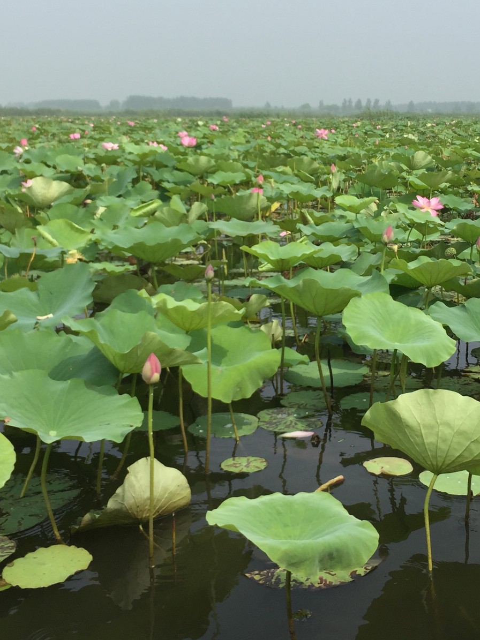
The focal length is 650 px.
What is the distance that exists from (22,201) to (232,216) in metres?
1.31

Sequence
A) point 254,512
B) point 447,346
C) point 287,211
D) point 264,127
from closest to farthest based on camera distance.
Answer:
point 254,512
point 447,346
point 287,211
point 264,127

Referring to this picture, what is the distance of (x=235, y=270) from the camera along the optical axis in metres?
3.73

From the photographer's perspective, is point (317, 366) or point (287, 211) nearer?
point (317, 366)

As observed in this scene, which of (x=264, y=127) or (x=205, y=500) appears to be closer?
(x=205, y=500)

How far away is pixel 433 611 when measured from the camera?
1.24 metres

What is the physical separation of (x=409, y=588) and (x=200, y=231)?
74.4 inches

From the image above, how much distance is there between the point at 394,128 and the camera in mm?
15687

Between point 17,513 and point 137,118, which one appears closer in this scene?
point 17,513

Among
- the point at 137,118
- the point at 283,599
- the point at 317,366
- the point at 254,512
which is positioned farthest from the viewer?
the point at 137,118

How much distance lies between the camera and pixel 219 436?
1939mm

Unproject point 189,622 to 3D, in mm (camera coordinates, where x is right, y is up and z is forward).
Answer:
(-86, -539, 1254)

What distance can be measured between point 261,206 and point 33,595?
251 cm

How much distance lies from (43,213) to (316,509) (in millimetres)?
2622

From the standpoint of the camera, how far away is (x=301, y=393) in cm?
226

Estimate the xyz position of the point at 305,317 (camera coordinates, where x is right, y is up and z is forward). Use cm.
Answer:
(31, 1, 302)

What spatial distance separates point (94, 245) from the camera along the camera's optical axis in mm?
2989

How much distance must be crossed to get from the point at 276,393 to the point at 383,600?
1044mm

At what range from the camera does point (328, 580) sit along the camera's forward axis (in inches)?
53.1

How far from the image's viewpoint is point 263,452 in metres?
1.88

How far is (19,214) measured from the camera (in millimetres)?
3419

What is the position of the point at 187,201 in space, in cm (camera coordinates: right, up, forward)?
(-46, 107, 578)

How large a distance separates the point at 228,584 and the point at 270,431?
0.66 meters
